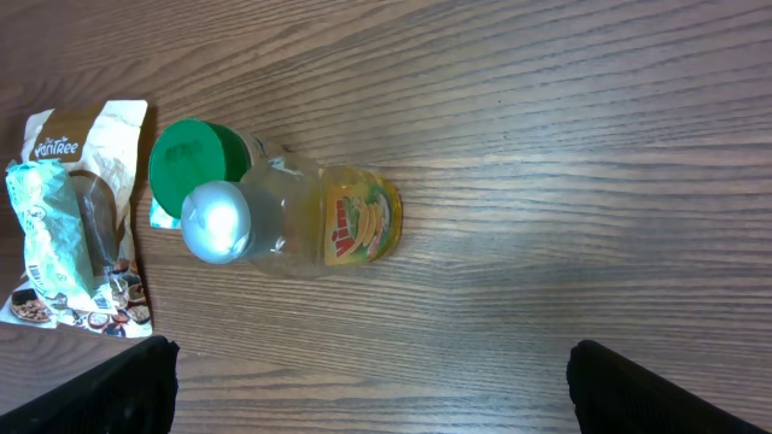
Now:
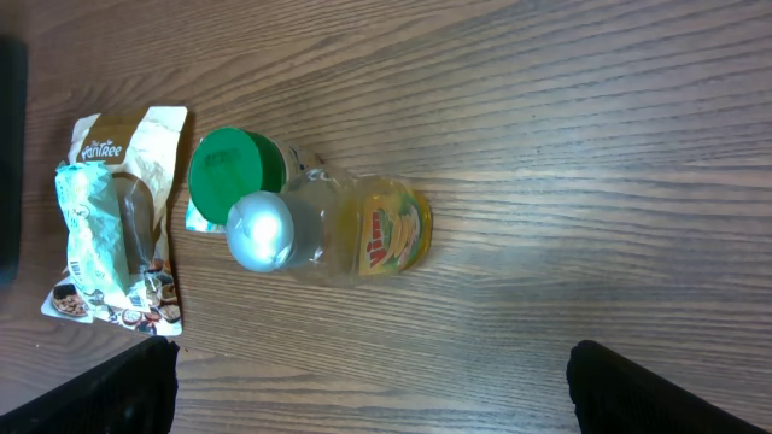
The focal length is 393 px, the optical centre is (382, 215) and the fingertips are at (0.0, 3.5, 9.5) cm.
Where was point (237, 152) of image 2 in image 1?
[198, 144]
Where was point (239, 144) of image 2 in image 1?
[200, 135]
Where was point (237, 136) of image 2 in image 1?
[198, 128]
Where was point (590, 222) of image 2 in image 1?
[556, 205]
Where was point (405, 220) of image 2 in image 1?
[373, 208]
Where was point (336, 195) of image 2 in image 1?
[297, 184]
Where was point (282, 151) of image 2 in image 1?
[247, 142]
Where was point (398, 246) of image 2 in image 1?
[367, 235]
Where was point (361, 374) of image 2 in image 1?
[336, 366]
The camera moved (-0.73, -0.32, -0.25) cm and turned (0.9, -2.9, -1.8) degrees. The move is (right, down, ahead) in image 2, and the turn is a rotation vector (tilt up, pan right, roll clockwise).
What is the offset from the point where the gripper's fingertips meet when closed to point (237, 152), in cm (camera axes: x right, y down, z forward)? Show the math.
Match in image 1: (198, 144)
Lens distortion: small
Corrected for the turn = (198, 144) rotated by (-0.9, 2.9, 1.8) degrees = (224, 147)
Disparity in x = 224 - 237 = -13 px
Pixels from centre = 224 - 382 = -158 px
Depth = (focal length * move right - pixels from centre * move ahead) / disparity = (393 * (-0.73) - (-158) * (-0.25)) / (-13) = (-286.89 - 39.5) / (-13) = -326.39 / (-13) = 25.1 cm
Right of the camera = (x - centre x) * depth / focal length = (237 - 382) * 25.1 / 393 = -9.3 cm
Down from the camera = (y - centre y) * depth / focal length = (152 - 215) * 25.1 / 393 = -4.0 cm
Offset = (right, down, depth) - fingertips = (-9.3, -4.0, 25.1) - (0.0, 3.5, 9.5) = (-9.3, -7.5, 15.6) cm
If I closed now, would that point be between the fingertips? no
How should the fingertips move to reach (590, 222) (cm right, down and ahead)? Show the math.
Match in image 1: (556, 205)
Lens distortion: small
Corrected for the turn = (556, 205) rotated by (-0.9, 2.9, 1.8) degrees = (580, 217)
Disparity in x = 580 - 590 = -10 px
Pixels from centre = 580 - 382 = 198 px
Depth = (focal length * move right - pixels from centre * move ahead) / disparity = (393 * (-0.73) - 198 * (-0.25)) / (-10) = (-286.89 - (-49.5)) / (-10) = -237.39 / (-10) = 23.7 cm
Right of the camera = (x - centre x) * depth / focal length = (590 - 382) * 23.7 / 393 = 12.5 cm
Down from the camera = (y - centre y) * depth / focal length = (222 - 215) * 23.7 / 393 = 0.4 cm
Offset = (right, down, depth) - fingertips = (12.5, 0.4, 23.7) - (0.0, 3.5, 9.5) = (12.5, -3.1, 14.2) cm
If I closed now, would that point be between the fingertips? no
